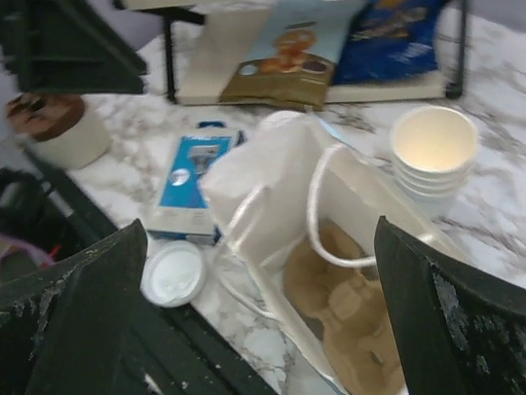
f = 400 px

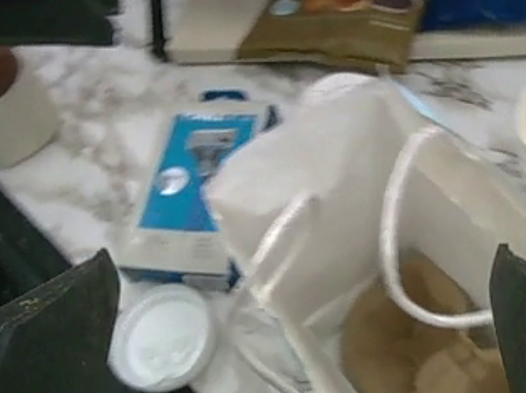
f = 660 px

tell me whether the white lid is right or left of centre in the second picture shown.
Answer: left
